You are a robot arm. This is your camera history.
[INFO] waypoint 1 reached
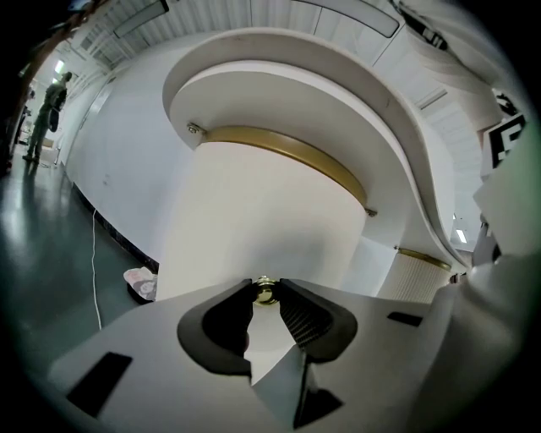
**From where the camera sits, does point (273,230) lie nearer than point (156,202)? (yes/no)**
yes

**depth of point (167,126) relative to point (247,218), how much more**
52.9cm

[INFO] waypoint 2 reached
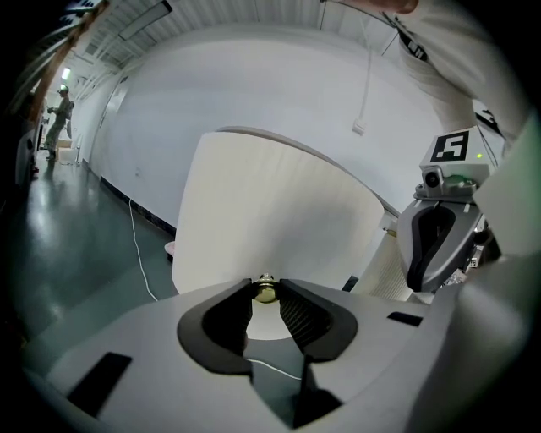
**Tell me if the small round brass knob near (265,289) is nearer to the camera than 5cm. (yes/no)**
no

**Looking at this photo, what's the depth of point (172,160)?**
87.3cm

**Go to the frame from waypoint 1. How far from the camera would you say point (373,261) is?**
69.2cm

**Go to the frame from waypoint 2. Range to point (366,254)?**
85.9cm

